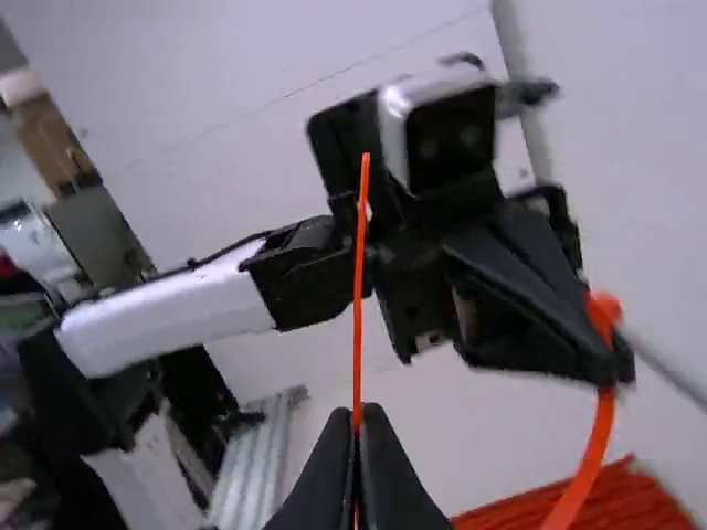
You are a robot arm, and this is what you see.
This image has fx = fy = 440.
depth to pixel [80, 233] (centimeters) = 156
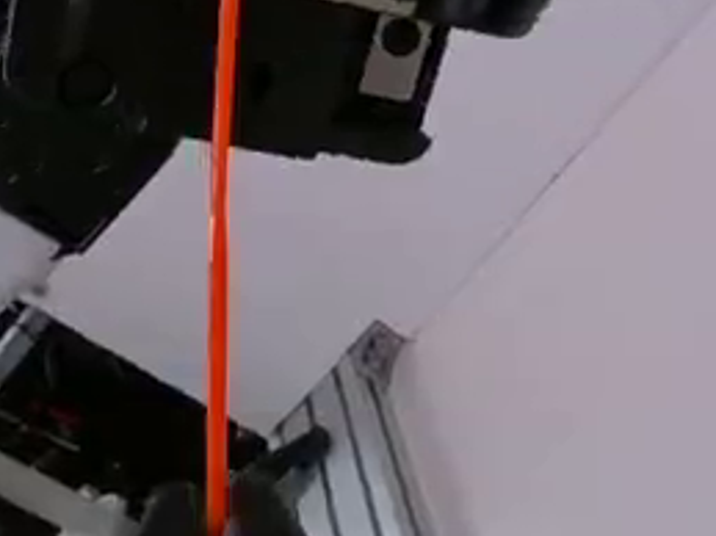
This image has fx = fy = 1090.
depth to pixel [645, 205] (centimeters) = 83
